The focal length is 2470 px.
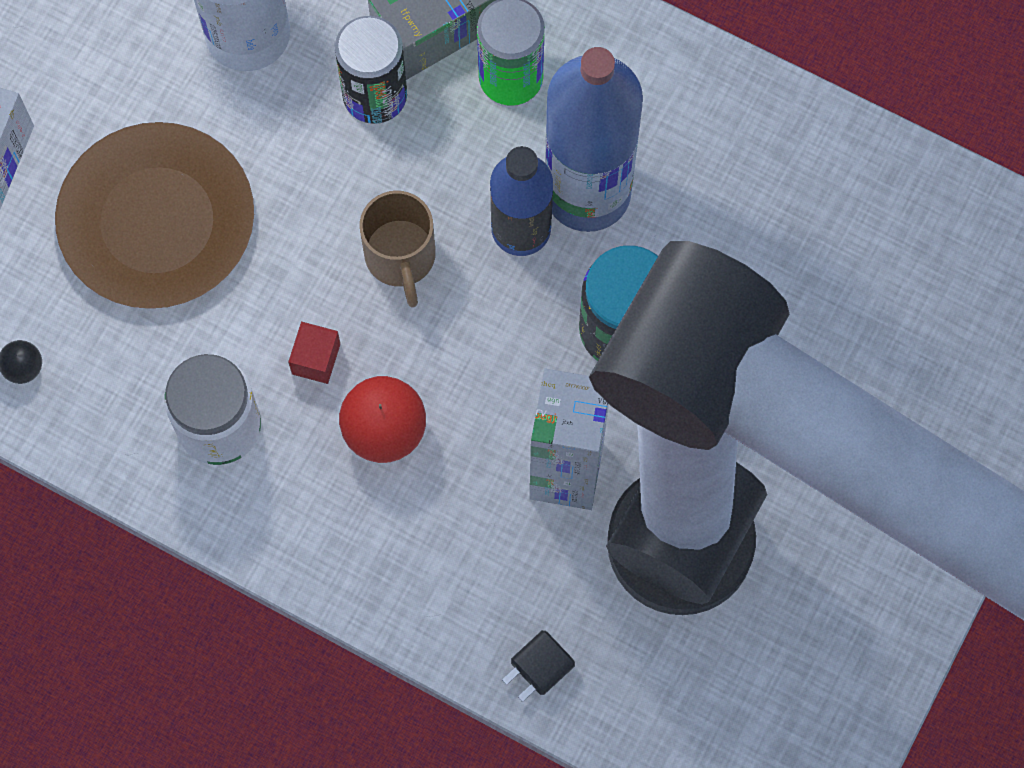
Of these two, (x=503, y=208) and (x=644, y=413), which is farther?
(x=503, y=208)

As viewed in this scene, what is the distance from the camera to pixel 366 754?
124.62 inches

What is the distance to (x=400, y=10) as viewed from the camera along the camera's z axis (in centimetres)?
246.4

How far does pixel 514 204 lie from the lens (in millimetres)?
2344

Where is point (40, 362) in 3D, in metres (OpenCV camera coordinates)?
(-0.460, -0.021, 2.409)

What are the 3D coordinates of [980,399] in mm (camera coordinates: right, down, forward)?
(460, 15, 2425)

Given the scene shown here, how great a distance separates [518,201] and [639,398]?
565 millimetres

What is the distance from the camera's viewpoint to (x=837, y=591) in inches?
93.25

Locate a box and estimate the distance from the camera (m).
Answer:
(567,440), 2.192 m

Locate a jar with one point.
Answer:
[212, 409]

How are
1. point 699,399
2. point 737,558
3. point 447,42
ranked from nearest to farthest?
point 699,399 → point 737,558 → point 447,42

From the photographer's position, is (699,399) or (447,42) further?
(447,42)

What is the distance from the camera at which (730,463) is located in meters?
2.049

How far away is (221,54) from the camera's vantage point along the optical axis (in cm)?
250.3

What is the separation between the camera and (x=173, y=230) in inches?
97.33

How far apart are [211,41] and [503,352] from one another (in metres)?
0.433

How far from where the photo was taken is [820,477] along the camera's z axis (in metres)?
1.822

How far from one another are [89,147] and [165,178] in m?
0.087

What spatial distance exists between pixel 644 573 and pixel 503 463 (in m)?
0.195
